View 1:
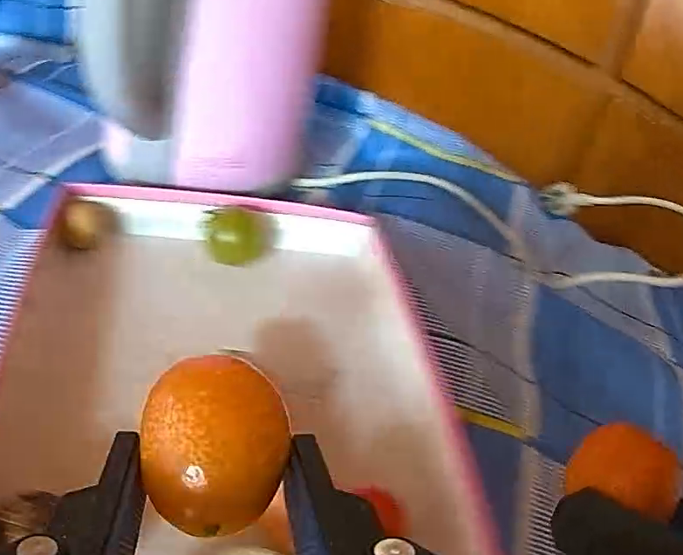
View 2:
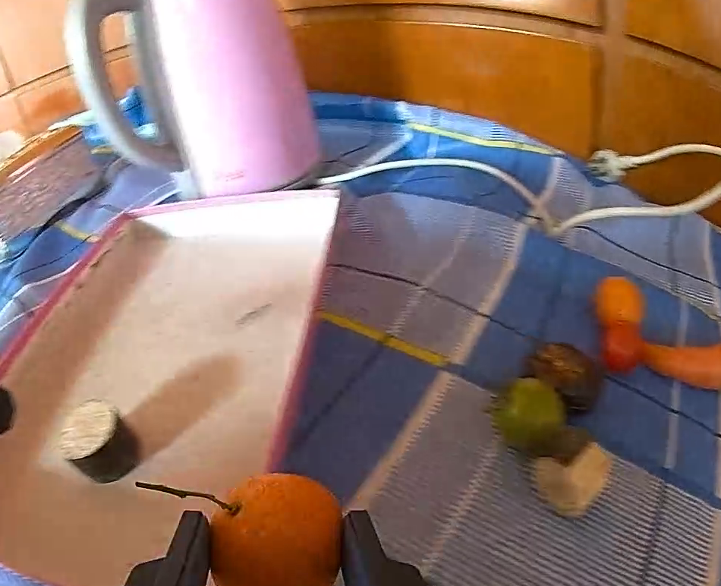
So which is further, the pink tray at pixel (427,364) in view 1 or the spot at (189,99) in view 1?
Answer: The spot at (189,99) in view 1.
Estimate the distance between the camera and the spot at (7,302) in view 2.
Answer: 0.321 m.
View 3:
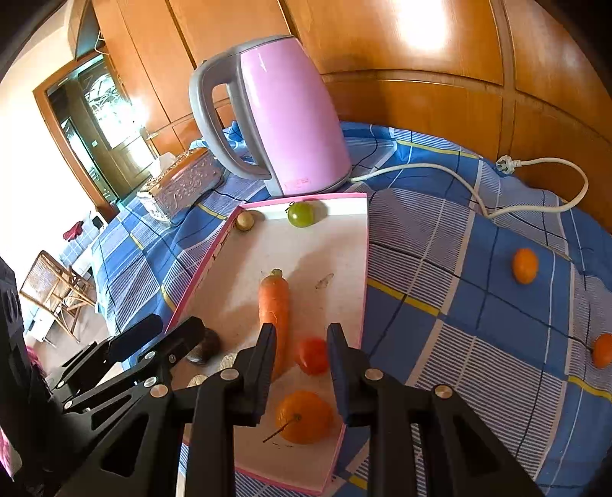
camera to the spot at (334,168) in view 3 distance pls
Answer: 0.306 m.
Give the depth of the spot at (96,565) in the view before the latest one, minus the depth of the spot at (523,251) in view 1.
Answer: -0.291 m.
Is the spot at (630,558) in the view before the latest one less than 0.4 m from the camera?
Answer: Yes.
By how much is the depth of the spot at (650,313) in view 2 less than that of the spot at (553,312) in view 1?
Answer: 0.096 m.
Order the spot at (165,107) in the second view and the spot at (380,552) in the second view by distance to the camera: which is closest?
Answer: The spot at (380,552) in the second view.
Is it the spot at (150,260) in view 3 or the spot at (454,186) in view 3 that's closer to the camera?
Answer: The spot at (454,186) in view 3.
